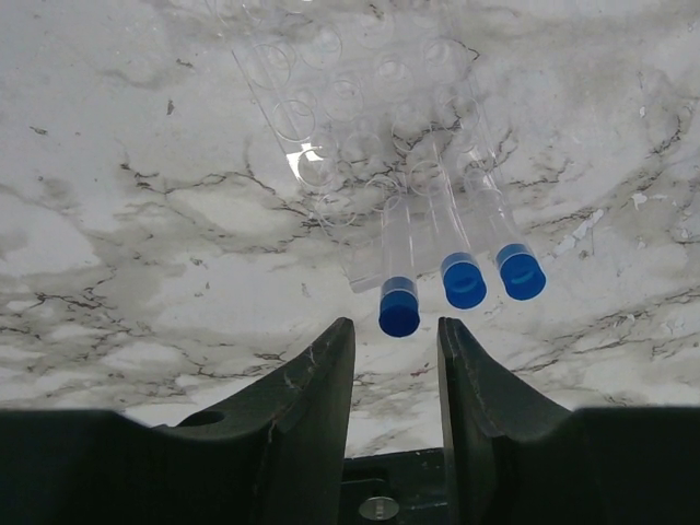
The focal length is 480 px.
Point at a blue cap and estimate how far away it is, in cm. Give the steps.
Location: (518, 267)
Edges: (506, 246), (532, 296)
Span in pixels = sqrt((532 - 506)**2 + (296 - 246)**2) = 56 px
Real span ~ 1.8 cm
Distance = focal length * real span / span in pixels = 480 * 1.8 / 56 = 15.4 cm
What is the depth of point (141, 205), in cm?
21.5
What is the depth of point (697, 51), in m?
0.197
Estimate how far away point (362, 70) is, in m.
0.191
